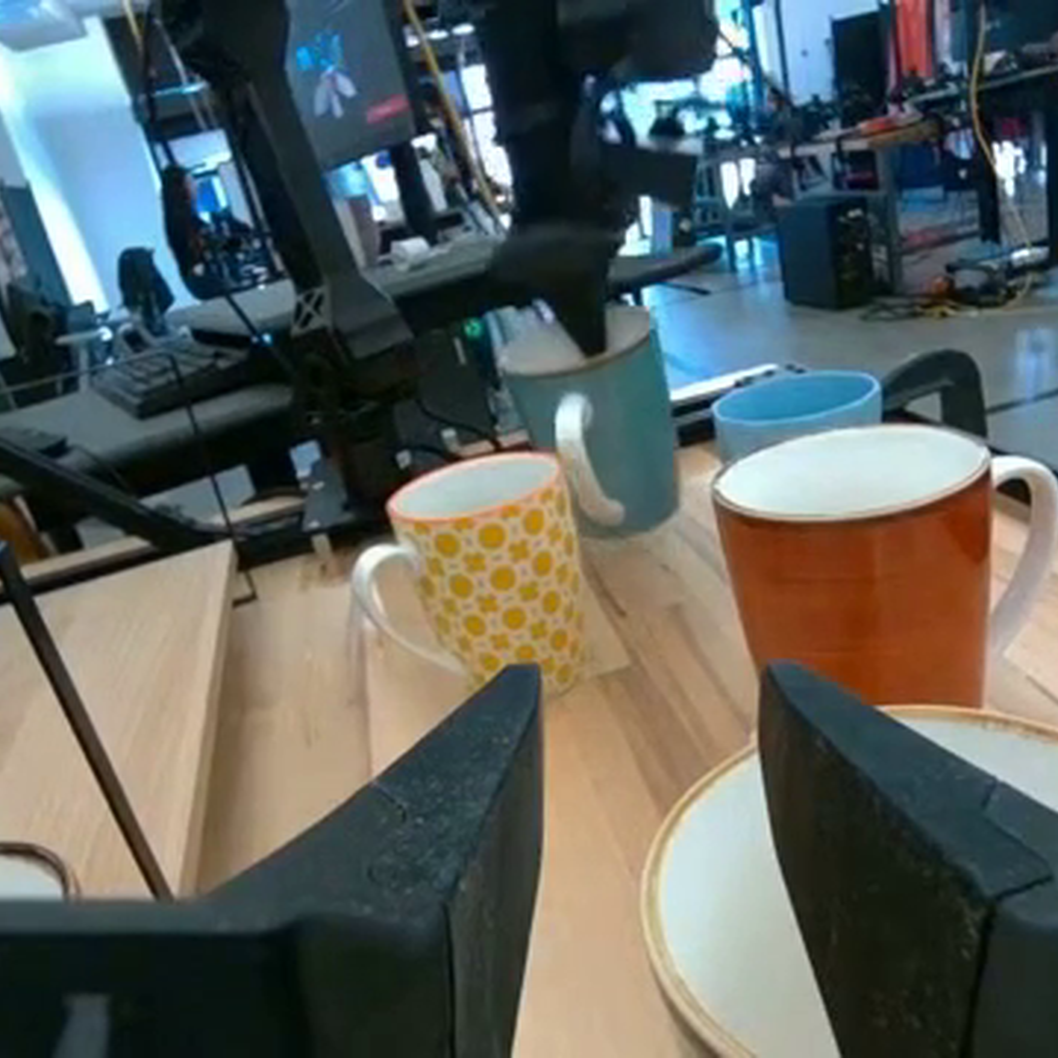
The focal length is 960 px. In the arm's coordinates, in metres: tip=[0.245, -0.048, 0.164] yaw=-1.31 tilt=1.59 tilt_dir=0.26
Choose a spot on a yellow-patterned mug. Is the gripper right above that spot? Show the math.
Yellow-patterned mug: at (483, 545)
Going straight down, the gripper lands: below the picture
Offset right in the picture ≈ -0.073 m
Offset up in the picture ≈ 0.298 m
Picture right, in the arm's axes = (cos(yaw), sin(yaw)) = (cos(-1.31), sin(-1.31)) = (0.258, -0.966)
Picture up, in the arm's axes = (-sin(yaw), cos(yaw)) = (0.966, 0.258)
Move = offset right × picture right + offset up × picture up = -0.073 × (0.258, -0.966) + 0.298 × (0.966, 0.258) = (0.269, 0.147) m
Target = tip + move = (0.245, -0.048) + (0.269, 0.147) = (0.514, 0.099) m
Distance to move = √(0.269² + 0.147²) = 0.307 m
Lined up (within 0.02 m)? 0.307 ≥ 0.02, so no
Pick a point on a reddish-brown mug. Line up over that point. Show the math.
Reddish-brown mug: at (850, 504)
Going straight down, the gripper lands: below the picture
Offset right in the picture ≈ 0.066 m
Offset up in the picture ≈ 0.197 m
Picture right, in the arm's axes = (cos(yaw), sin(yaw)) = (cos(-1.31), sin(-1.31)) = (0.258, -0.966)
Picture up, in the arm's axes = (-sin(yaw), cos(yaw)) = (0.966, 0.258)
Move = offset right × picture right + offset up × picture up = 0.066 × (0.258, -0.966) + 0.197 × (0.966, 0.258) = (0.207, -0.013) m
Target = tip + move = (0.245, -0.048) + (0.207, -0.013) = (0.452, -0.061) m
Distance to move = √(0.207² + (-0.013)²) = 0.207 m
Lined up to begin with (within 0.02 m)? 0.207 ≥ 0.02, so no
